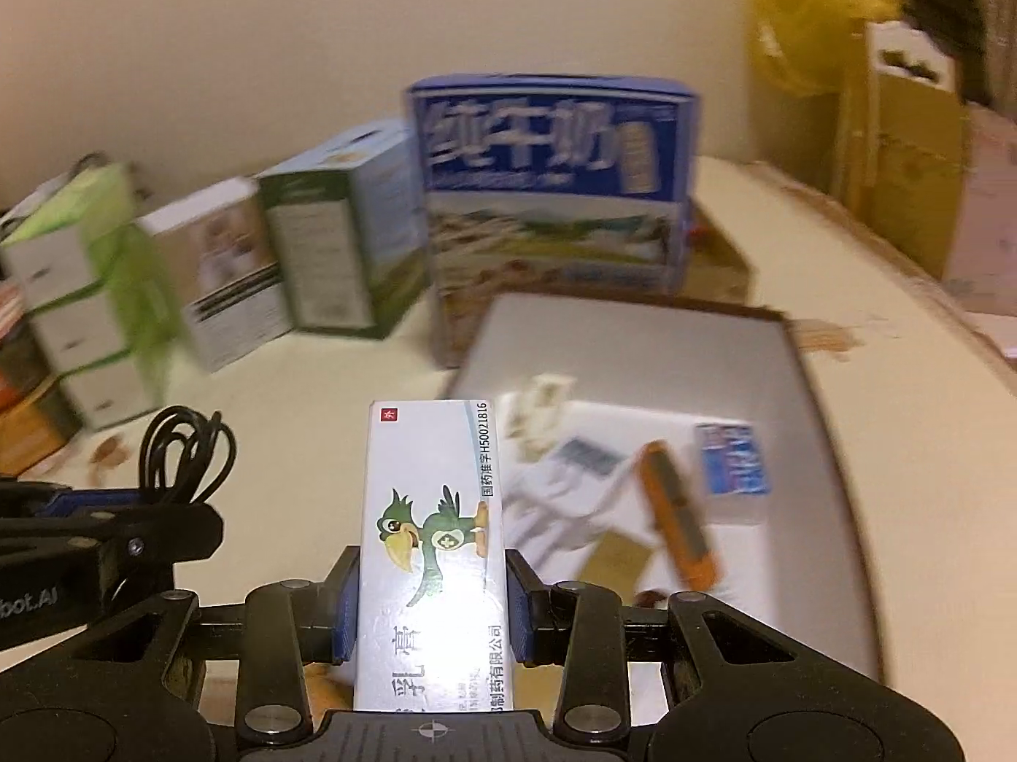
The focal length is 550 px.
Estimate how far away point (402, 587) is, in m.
0.12
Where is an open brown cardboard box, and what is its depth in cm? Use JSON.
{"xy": [783, 413], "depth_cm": 35.3}
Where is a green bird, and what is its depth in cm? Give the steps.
Pixel: (430, 510)
Edges: (387, 554), (487, 514)
Size in pixels = sqrt((487 - 387)^2 + (554 - 514)^2) = 108 px
True size: about 2.6 cm
Depth = focal length * true size / size in pixels = 550 * 2.6 / 108 = 13.2 cm
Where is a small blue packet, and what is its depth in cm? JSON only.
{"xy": [733, 467], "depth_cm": 36.9}
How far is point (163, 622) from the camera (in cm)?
7.6
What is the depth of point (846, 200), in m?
0.81
